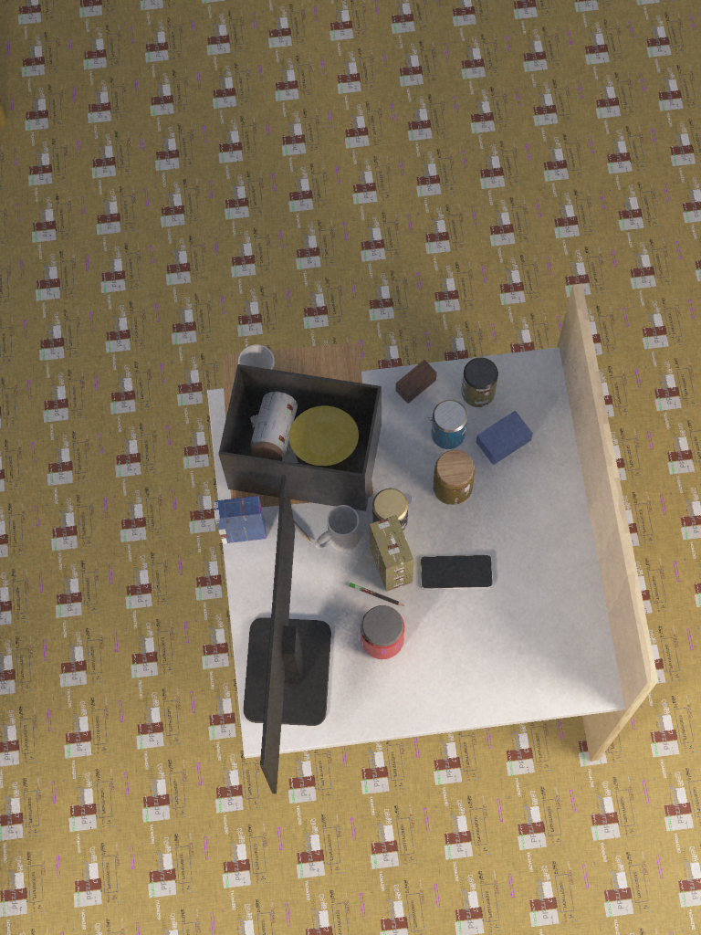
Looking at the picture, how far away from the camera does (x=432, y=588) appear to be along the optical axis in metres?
3.369

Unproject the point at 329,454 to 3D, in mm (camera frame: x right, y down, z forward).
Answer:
(-43, -27, 3337)

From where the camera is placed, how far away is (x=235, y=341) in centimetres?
424.0

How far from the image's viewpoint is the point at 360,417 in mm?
3467

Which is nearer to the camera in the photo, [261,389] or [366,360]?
[261,389]

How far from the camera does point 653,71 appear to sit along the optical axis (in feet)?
14.739

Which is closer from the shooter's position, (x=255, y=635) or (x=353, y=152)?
(x=255, y=635)

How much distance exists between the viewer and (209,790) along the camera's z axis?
12.620ft

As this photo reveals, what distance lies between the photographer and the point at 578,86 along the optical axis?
4.481m

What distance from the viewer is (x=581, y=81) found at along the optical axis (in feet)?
14.718

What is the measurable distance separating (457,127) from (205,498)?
1263mm

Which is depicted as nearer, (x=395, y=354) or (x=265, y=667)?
(x=265, y=667)

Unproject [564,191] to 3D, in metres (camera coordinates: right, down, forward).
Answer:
(0.581, -0.749, 4.371)

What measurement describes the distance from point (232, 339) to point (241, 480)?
932 millimetres

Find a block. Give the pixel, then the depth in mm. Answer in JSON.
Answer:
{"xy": [504, 437], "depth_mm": 3441}

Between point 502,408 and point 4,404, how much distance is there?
1410 mm

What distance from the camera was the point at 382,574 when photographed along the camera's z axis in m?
3.322

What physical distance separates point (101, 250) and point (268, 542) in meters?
1.283

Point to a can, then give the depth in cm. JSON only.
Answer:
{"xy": [479, 382], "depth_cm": 341.4}
